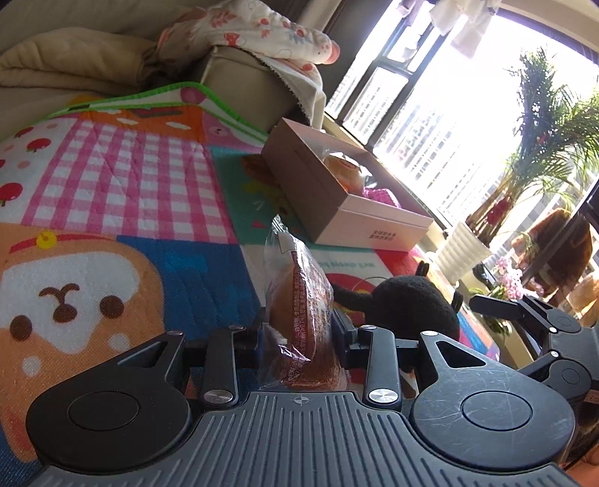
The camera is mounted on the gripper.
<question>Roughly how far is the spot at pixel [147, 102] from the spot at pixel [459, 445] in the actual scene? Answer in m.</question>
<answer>0.50 m.</answer>
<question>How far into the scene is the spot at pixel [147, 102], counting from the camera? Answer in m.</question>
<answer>0.36 m.</answer>
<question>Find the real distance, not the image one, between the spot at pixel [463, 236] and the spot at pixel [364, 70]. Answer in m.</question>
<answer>2.49 m.</answer>
